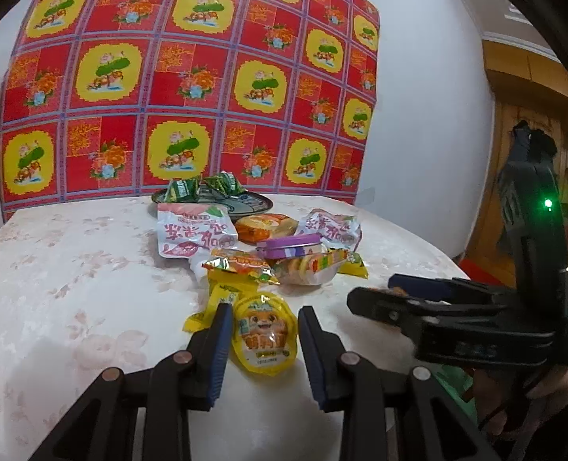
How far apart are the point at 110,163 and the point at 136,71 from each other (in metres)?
0.168

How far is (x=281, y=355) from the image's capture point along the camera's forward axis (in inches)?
4.02

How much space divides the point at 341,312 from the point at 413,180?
0.906 metres

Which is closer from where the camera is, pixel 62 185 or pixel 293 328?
pixel 293 328

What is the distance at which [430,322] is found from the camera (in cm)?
8.7

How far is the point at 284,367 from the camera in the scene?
0.336ft

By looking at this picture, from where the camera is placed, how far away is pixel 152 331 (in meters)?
0.113

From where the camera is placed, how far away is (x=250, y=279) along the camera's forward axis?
14.2 centimetres

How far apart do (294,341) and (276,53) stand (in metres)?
0.519

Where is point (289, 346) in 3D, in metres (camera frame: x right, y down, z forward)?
(0.003, 0.055, 0.106)

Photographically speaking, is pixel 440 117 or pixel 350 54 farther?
pixel 440 117

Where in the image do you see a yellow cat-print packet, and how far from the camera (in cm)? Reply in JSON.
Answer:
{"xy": [266, 335], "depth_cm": 10.3}

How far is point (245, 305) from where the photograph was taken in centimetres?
11.5

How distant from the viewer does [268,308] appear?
11.4 centimetres

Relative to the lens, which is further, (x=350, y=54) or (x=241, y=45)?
(x=350, y=54)

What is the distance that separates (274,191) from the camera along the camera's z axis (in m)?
0.539

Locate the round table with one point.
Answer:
(56, 296)

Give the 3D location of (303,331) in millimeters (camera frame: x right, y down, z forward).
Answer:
(9, 45, 101)

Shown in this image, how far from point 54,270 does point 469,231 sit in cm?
291.5
